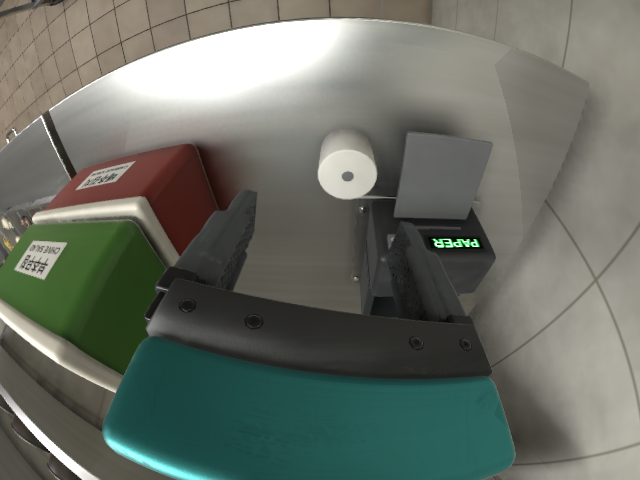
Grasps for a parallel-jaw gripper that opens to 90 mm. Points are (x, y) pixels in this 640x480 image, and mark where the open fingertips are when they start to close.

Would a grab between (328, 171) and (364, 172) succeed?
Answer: No

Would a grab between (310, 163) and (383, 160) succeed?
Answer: Yes

